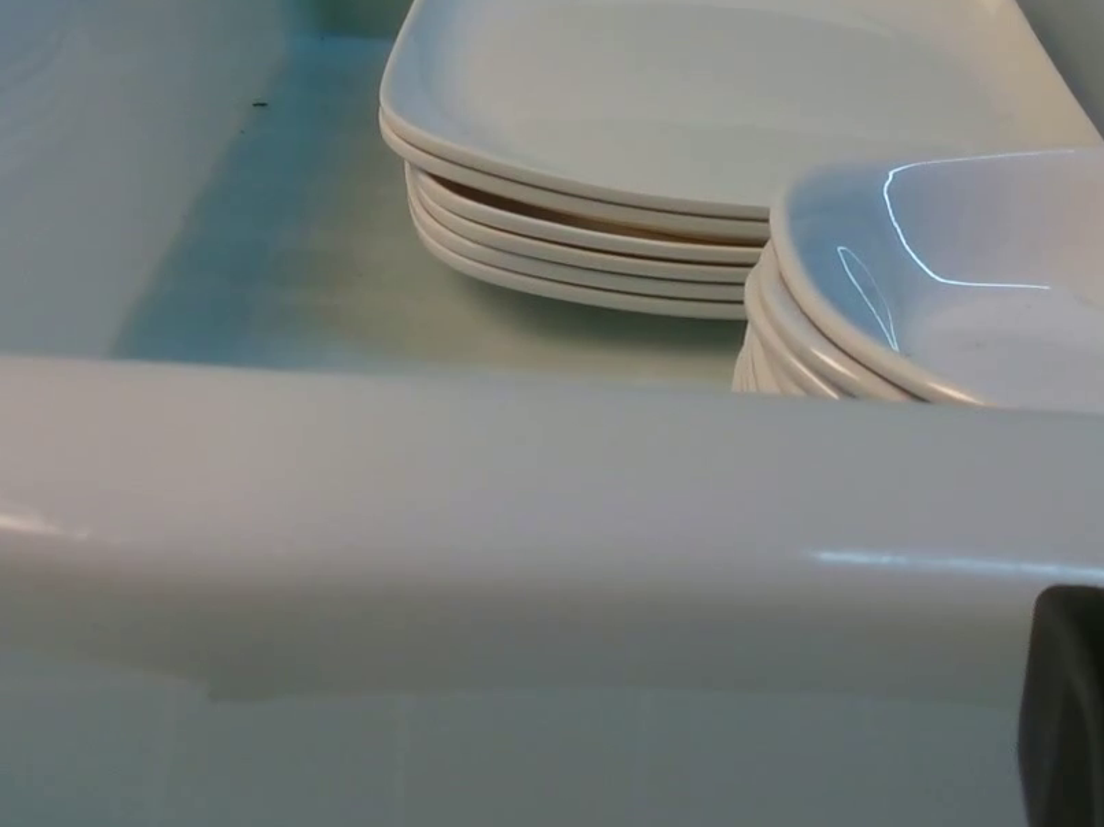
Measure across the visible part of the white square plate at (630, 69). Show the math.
Actual span ≈ 24.0 cm
Opposite edges: (395, 47), (1074, 98)
Apparent span = √((1074 - 395)² + (98 - 47)²) = 681 px
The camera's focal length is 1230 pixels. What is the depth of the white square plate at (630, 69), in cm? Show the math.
Distance = focal length · actual span / apparent span = 1230 · 24.0 / 681 = 43.3 cm
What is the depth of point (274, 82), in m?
0.523
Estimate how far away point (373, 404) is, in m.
0.128
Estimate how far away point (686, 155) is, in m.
0.412
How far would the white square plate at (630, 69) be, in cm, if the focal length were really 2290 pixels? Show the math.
Distance = focal length · actual span / apparent span = 2290 · 24.0 / 681 = 80.7 cm
